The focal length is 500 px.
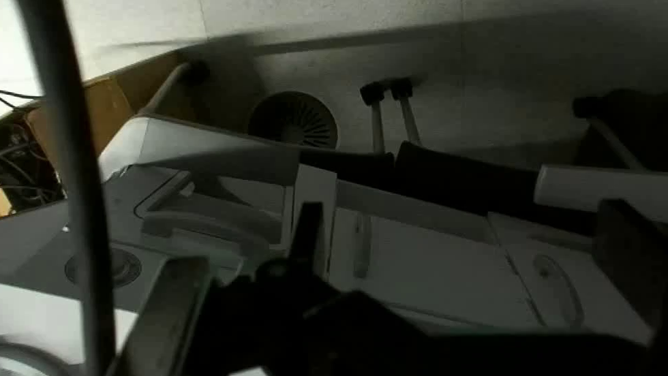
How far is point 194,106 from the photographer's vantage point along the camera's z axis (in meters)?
1.292

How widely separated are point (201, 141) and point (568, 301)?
474 mm

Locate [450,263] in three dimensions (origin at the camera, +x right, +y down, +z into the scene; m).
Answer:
(0.145, 0.094, 0.617)

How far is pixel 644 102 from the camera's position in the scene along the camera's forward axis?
102.7cm

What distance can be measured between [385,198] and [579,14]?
748 mm

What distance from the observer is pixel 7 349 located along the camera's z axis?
0.426 m

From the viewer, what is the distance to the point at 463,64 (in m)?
1.207

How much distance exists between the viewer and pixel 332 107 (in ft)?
4.233

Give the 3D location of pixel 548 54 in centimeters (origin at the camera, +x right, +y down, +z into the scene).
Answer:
(52.3, -32.7, 117.2)

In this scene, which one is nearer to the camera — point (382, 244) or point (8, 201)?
point (382, 244)

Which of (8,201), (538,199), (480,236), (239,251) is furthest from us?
(8,201)

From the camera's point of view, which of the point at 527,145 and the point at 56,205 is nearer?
the point at 56,205

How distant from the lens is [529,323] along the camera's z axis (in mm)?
534

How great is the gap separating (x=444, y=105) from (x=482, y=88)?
103 mm

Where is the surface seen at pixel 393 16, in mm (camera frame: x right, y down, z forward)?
(143, -411, 1176)

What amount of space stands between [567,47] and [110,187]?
1056 mm

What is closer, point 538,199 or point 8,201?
point 538,199

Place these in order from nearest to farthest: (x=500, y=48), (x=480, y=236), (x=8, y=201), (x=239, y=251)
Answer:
(x=239, y=251)
(x=480, y=236)
(x=8, y=201)
(x=500, y=48)

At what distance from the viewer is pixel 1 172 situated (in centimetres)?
99.9

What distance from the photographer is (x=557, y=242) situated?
2.446 ft

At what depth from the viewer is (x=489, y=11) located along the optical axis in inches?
45.11

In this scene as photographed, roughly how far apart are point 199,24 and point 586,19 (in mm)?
931

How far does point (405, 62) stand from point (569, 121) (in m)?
0.451
